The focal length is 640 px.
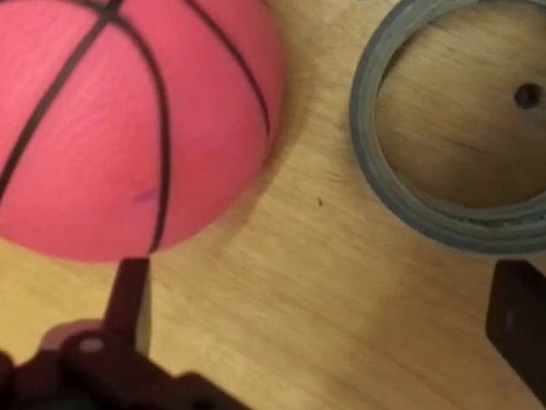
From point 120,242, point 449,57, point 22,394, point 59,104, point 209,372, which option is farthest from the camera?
point 209,372

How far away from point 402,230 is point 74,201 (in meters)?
0.13

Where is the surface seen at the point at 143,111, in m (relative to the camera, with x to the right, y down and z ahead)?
(-0.036, -0.026, 0.172)

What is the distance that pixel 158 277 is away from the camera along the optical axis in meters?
0.28

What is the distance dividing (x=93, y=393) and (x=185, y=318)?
0.17 meters

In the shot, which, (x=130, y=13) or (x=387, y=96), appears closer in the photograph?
(x=130, y=13)

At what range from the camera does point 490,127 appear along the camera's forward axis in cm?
24.3

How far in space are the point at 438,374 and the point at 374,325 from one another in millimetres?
31

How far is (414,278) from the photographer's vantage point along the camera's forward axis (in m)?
0.26

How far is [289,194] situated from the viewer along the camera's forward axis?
0.850 ft

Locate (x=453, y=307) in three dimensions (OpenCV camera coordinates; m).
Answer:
(0.069, 0.039, 0.256)

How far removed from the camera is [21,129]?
16.5cm

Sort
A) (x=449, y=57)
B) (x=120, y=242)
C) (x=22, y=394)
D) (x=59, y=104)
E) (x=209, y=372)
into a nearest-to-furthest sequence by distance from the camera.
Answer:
(x=22, y=394) → (x=59, y=104) → (x=120, y=242) → (x=449, y=57) → (x=209, y=372)

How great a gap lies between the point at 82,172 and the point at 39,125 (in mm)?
17

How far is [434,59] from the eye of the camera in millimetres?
242

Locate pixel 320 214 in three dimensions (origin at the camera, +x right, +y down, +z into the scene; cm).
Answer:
(1.8, 0.4, 25.9)

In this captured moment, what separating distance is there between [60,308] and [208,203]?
12.1 centimetres

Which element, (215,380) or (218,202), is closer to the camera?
(218,202)

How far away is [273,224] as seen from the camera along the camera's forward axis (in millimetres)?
262

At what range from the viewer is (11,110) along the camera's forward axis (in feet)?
0.54

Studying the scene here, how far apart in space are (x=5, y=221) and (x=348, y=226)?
132 millimetres

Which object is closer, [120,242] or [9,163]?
[9,163]

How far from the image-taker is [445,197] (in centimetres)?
24.9
